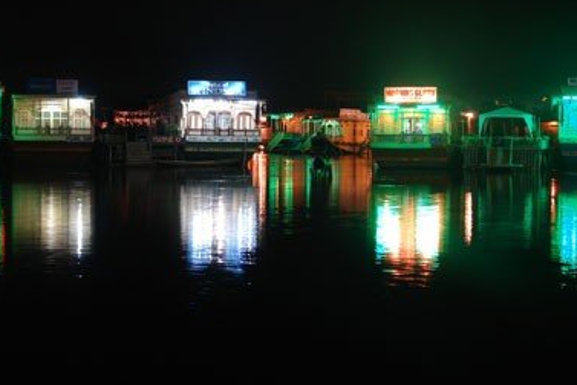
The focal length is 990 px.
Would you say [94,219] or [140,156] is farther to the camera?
[140,156]

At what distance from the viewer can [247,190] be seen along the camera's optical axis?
1178 inches

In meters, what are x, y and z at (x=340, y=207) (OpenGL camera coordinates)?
(1.24, -0.34, -23.60)

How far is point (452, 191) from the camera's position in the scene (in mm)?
29505

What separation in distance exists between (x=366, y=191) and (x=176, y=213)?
9.15 meters

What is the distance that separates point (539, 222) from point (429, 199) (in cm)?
615

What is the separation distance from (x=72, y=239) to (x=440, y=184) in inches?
756

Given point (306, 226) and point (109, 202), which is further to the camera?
point (109, 202)

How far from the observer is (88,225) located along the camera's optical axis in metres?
18.8

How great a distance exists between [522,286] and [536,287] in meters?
0.17

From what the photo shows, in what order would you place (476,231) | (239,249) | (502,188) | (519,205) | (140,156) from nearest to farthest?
(239,249) → (476,231) → (519,205) → (502,188) → (140,156)

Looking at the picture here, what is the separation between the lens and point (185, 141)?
4626 centimetres

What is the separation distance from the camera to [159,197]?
26.3 metres

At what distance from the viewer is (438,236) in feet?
57.0

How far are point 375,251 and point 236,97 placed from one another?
36.7 metres

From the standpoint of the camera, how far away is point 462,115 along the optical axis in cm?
6849

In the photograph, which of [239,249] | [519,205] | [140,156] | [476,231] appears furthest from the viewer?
[140,156]

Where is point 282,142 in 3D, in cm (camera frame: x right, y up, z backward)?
(-47, 379, -7539)

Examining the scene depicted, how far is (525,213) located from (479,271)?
953 cm

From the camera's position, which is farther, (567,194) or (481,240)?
(567,194)

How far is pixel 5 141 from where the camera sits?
4776 cm

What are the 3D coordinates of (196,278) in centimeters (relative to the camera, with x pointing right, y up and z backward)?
(-115, -108, -1240)

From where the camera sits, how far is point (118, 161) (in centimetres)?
4575
